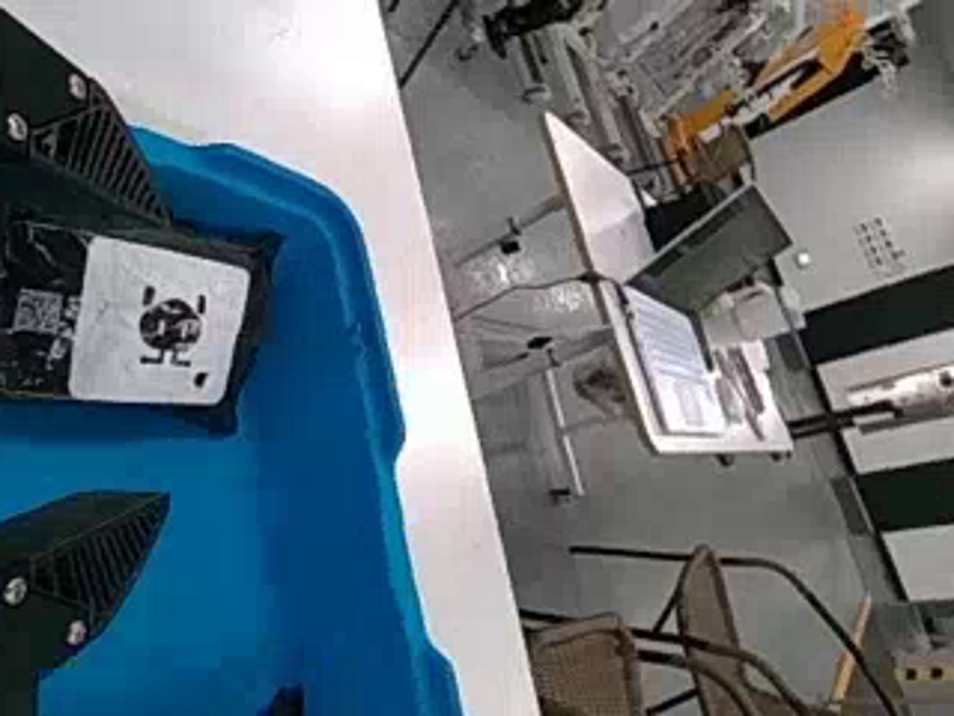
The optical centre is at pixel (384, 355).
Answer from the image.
how far is the black package from the camera along each axis (x right, y down, z forward)? give three numbers in mm.
(-102, -13, 212)
Taking the camera as the origin, where is the slightly wrinkled white label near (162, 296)? Express it as x, y, z in mm along x right, y down, z forward.
(-80, -21, 234)
